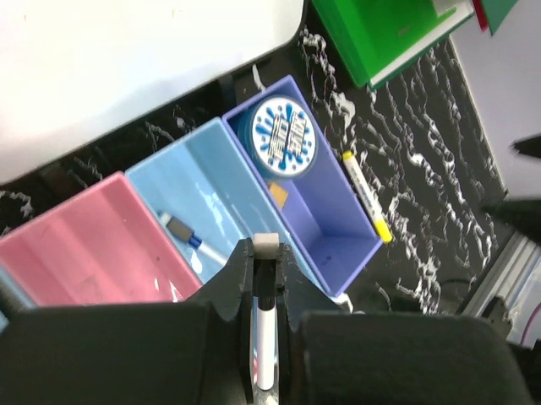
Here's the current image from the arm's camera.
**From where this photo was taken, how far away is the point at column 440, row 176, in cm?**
47.5 cm

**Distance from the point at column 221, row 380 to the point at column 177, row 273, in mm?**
201 mm

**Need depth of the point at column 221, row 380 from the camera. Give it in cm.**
6.4 cm

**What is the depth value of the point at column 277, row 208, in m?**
0.243 m

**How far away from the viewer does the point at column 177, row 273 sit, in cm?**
25.4 cm

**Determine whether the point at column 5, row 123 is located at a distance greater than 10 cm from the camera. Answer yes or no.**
yes

